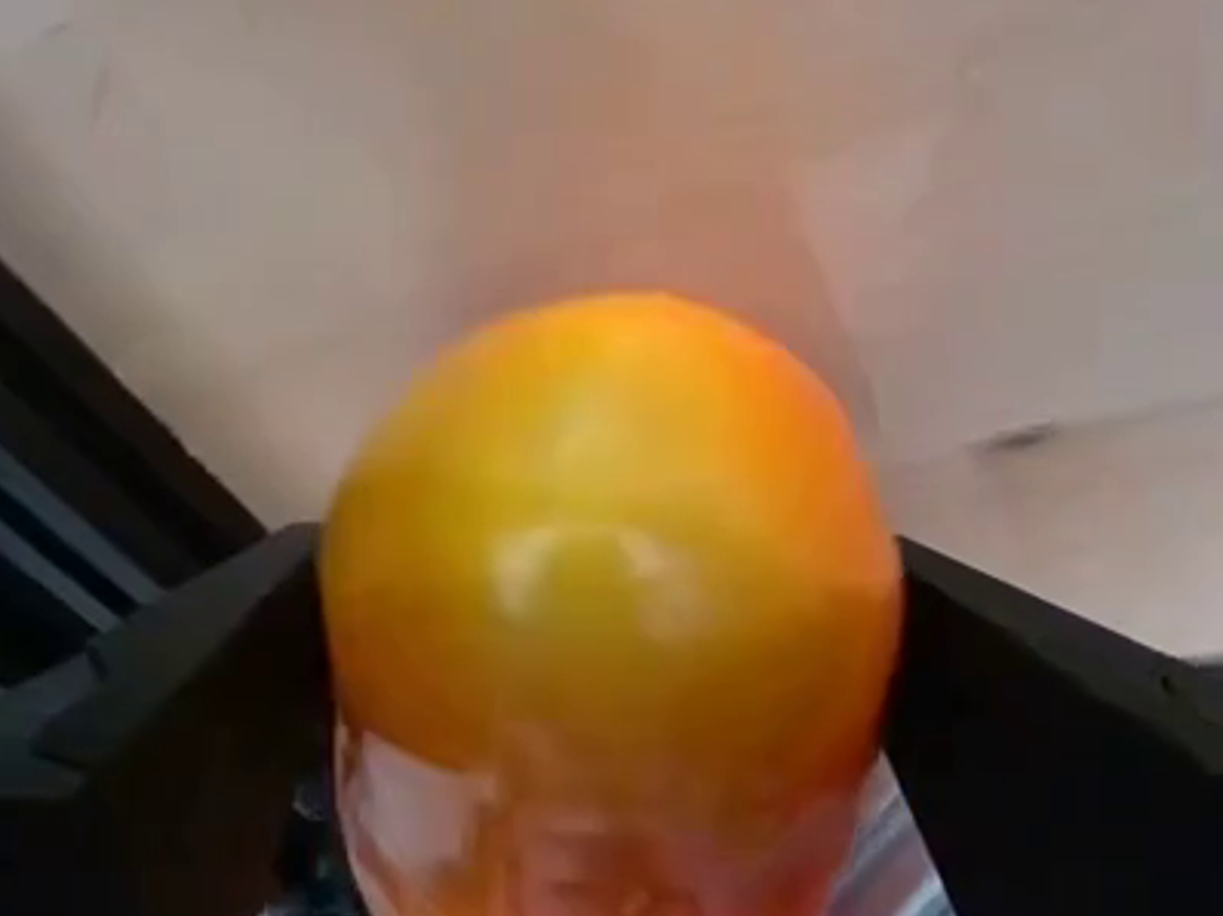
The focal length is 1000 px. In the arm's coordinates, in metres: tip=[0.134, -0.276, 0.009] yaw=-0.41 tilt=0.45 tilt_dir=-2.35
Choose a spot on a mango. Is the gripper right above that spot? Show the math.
Mango: at (603, 548)
Where the gripper would land: (608, 574)
Gap right in the picture ≈ 0.000 m
Gap up in the picture ≈ 0.024 m
Picture right, in the arm's axes = (cos(yaw), sin(yaw)) = (cos(-0.41), sin(-0.41)) = (0.917, -0.399)
Picture up, in the arm's axes = (-sin(yaw), cos(yaw)) = (0.399, 0.917)
Move = gap right × picture right + gap up × picture up = 0.000 × (0.917, -0.399) + 0.024 × (0.399, 0.917) = (0.010, 0.022) m
Target = tip + move = (0.134, -0.276) + (0.010, 0.022) = (0.144, -0.254) m
Distance to move = √(0.010² + 0.022²) = 0.024 m
Lined up (within 0.02 m)? 0.024 ≥ 0.02, so no
